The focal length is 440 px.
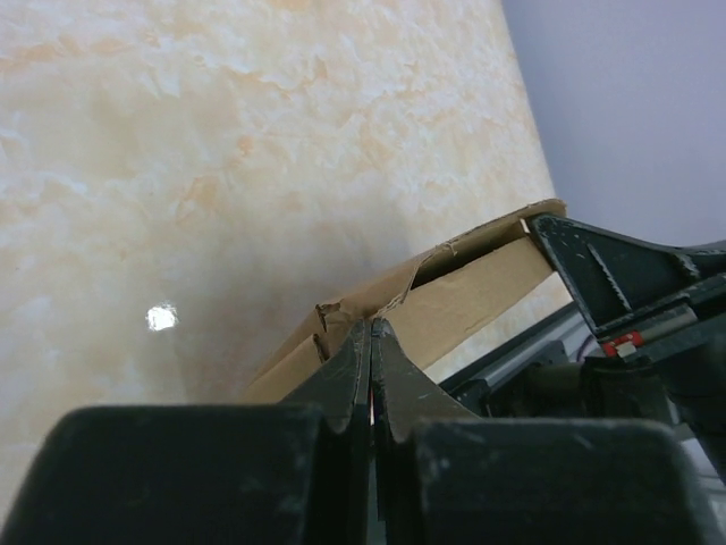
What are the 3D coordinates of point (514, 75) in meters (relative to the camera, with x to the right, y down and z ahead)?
(0.214, -0.291, 0.647)

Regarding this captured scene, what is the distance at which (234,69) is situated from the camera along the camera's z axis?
298 mm

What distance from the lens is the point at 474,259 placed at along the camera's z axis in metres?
0.239

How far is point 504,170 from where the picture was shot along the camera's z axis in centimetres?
55.8

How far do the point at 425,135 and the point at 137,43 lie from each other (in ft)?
0.895

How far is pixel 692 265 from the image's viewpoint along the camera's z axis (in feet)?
0.803

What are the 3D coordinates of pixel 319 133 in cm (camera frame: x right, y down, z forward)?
(-3.8, -10.8, 34.2)

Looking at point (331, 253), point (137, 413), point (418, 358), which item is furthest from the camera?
point (331, 253)

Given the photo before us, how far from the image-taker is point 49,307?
0.655 feet

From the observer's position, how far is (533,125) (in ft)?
2.159

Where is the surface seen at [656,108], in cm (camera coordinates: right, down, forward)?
(40.0, -22.9, 60.9)

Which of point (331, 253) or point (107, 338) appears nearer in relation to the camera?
point (107, 338)

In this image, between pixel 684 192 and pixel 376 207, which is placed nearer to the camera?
pixel 376 207

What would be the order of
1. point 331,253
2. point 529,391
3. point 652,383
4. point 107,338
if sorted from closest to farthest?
point 107,338, point 331,253, point 652,383, point 529,391

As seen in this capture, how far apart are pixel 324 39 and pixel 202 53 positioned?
0.124 m

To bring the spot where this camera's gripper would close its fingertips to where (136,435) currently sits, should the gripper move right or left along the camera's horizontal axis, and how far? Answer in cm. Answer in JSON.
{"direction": "left", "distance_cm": 1.8}

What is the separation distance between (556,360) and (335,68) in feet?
1.331

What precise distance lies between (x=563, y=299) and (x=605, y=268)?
371 millimetres

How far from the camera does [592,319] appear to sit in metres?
0.265

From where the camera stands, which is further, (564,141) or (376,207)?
(564,141)

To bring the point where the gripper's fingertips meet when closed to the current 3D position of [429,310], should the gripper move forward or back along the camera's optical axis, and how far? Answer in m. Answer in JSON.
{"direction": "forward", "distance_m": 0.031}

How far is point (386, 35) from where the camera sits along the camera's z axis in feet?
1.423

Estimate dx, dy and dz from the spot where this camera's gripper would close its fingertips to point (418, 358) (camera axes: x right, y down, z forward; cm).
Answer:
(1.7, 1.2, 1.4)

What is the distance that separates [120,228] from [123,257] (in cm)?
1.5

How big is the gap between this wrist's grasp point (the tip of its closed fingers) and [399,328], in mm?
20

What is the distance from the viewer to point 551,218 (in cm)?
27.6

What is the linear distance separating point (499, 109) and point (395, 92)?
22.1cm
